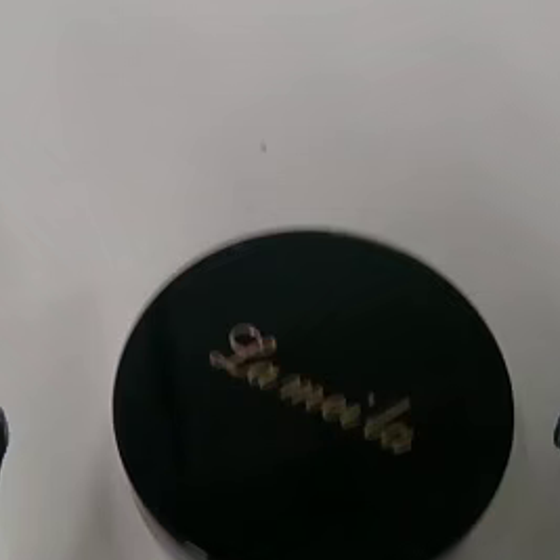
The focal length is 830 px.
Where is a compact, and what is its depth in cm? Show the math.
Location: (315, 393)
Opposite edges: (139, 502), (488, 328)
Size in the image = sqrt((488 - 139)^2 + (502 - 328)^2) = 390 px
Physical size ≈ 4.6 cm
Depth = focal length * physical size / size in the image = 830 * 4.6 / 390 = 9.8 cm
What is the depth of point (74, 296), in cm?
13.5
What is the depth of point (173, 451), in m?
0.096
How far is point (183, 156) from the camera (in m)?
0.150
